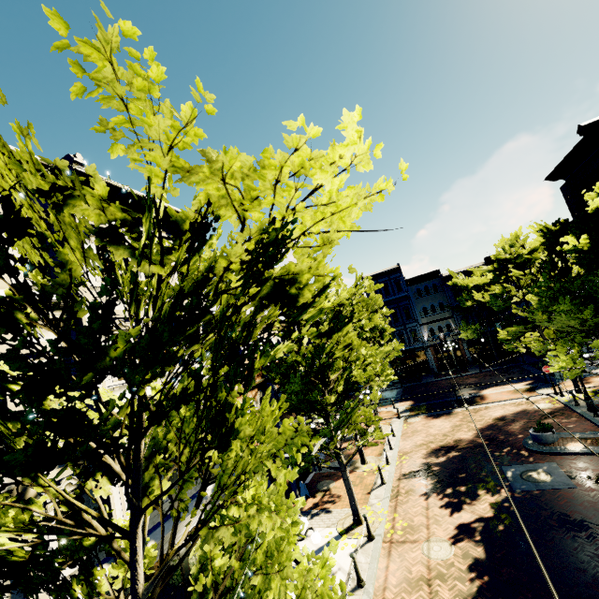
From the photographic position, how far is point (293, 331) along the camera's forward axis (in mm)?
13586

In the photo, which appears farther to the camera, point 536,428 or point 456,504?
point 536,428

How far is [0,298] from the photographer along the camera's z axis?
3.39 metres

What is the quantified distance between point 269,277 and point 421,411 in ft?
80.5

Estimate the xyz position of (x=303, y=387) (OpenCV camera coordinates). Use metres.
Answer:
(0.16, 3.41, 11.66)

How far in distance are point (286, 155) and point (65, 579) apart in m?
7.52

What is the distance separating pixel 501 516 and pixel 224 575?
1047 centimetres

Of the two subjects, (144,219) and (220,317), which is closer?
(144,219)

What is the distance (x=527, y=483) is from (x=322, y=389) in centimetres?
895

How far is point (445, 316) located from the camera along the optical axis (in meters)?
37.4

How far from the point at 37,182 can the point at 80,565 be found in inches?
261

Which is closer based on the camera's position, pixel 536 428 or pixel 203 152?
pixel 203 152

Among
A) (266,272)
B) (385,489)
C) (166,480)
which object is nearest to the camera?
(266,272)

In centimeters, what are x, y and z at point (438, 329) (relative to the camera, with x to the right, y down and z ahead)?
(1753, 384, 3778)

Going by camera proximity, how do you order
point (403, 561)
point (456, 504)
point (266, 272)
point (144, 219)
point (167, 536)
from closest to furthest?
point (144, 219) → point (266, 272) → point (167, 536) → point (403, 561) → point (456, 504)

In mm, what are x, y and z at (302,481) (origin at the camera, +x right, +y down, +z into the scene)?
(186, 10333, 17000)

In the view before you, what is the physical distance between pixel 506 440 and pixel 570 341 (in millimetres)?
7855

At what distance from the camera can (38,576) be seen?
526 cm

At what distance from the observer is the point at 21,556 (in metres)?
3.07

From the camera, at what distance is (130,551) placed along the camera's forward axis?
4.41 meters

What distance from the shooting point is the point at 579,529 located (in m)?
9.26

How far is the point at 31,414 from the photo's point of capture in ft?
7.68

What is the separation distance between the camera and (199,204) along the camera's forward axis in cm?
328
